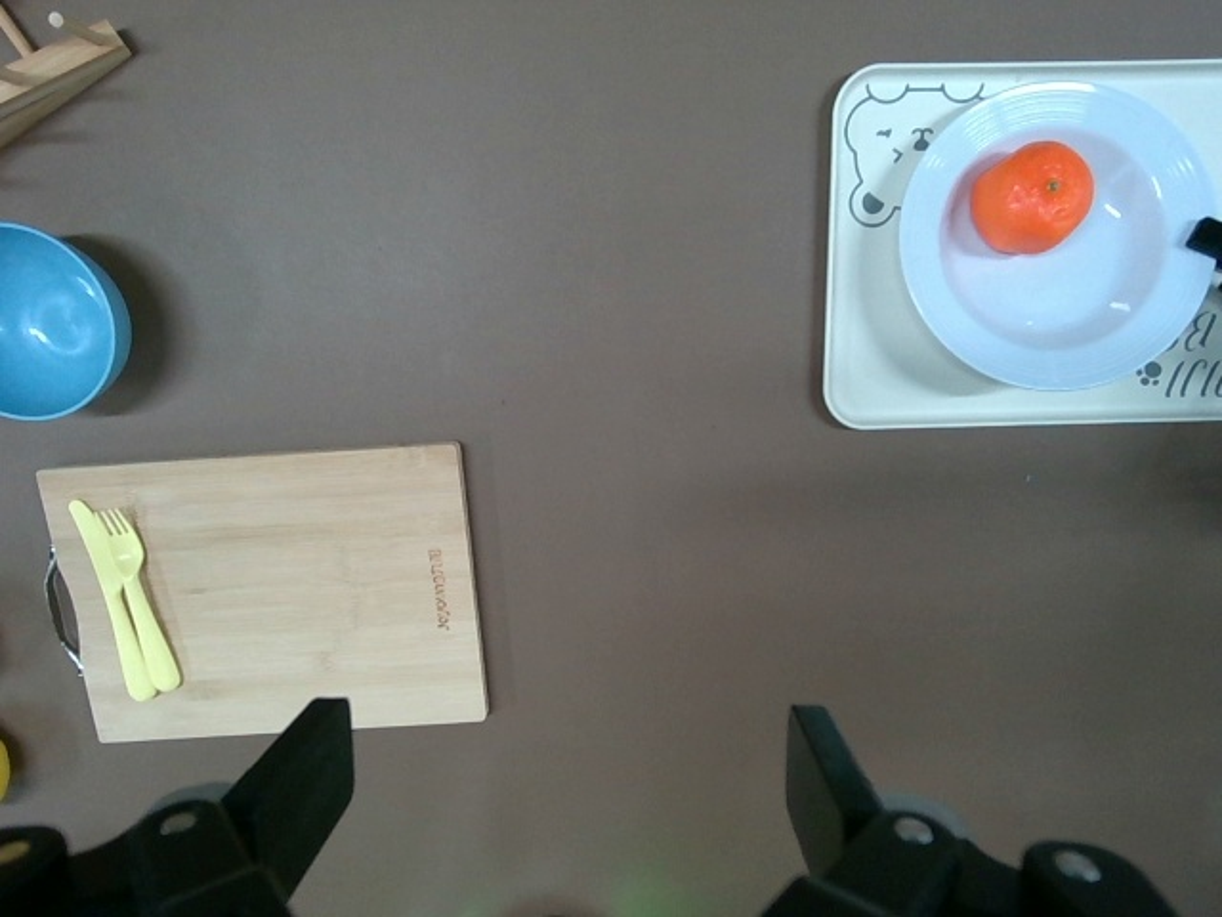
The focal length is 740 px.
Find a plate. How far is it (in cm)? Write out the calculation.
Pixel: (1072, 316)
Edges: (1056, 83), (1056, 388)
Span in the image = 388 − 83 = 305 px
Physical span ≈ 22.5 cm
Depth = focal length × physical span ÷ span in the image = 740 × 22.5 ÷ 305 = 54.6 cm
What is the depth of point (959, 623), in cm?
62.7
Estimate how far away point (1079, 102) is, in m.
0.541
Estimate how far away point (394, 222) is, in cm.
54.7
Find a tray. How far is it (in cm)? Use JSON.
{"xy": [888, 373], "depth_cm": 57.9}
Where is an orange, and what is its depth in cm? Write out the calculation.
Pixel: (1033, 199)
Edges: (1007, 159), (1061, 240)
Span in the image = √((1061 − 1007)² + (240 − 159)²) = 97 px
Physical span ≈ 6.8 cm
Depth = focal length × physical span ÷ span in the image = 740 × 6.8 ÷ 97 = 51.9 cm
